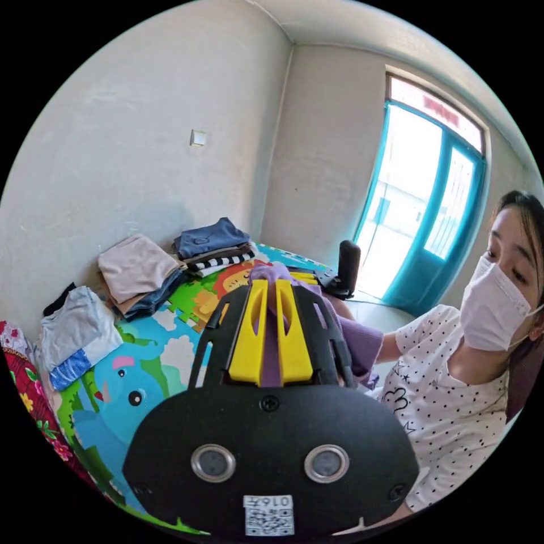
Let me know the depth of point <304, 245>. 225.3 centimeters
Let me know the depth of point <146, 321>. 59.5 centimeters
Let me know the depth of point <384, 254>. 206.6 centimeters
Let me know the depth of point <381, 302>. 228.7 centimeters
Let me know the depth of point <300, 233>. 218.1 centimeters
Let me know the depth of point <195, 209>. 117.2 centimeters
